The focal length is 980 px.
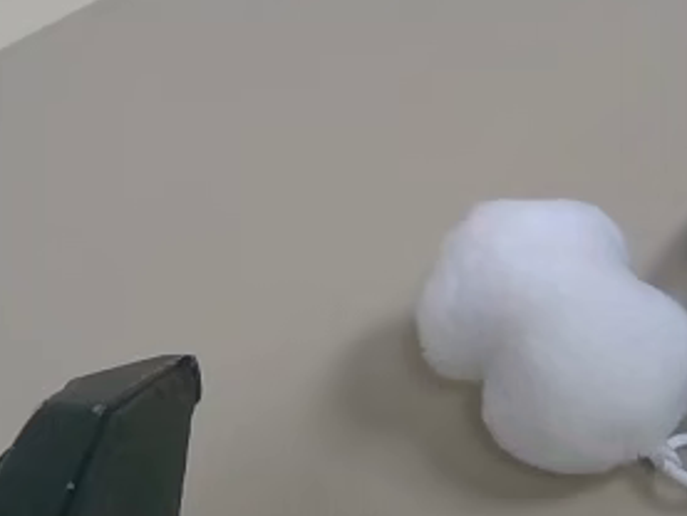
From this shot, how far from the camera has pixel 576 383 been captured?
190 mm

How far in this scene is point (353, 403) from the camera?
23.3 cm

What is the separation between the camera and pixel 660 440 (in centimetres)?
19.7

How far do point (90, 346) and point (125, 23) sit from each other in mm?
198

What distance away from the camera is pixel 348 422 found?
229mm

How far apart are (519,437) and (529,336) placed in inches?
0.89

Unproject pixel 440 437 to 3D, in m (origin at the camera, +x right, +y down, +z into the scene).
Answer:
(0.023, 0.042, 0.222)

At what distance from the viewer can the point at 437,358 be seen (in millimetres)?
215

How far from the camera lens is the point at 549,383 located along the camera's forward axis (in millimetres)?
192

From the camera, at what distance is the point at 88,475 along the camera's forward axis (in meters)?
0.070

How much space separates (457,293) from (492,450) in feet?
0.126

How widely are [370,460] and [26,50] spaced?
271 mm

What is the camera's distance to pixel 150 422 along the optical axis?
8.5 centimetres

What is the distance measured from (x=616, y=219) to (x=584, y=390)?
0.092 m

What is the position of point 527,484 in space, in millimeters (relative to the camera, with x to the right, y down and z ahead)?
(40, 50, 208)

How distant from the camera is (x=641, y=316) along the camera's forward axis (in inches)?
7.65

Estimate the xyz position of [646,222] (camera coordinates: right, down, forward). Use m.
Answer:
(0.084, -0.010, 0.266)
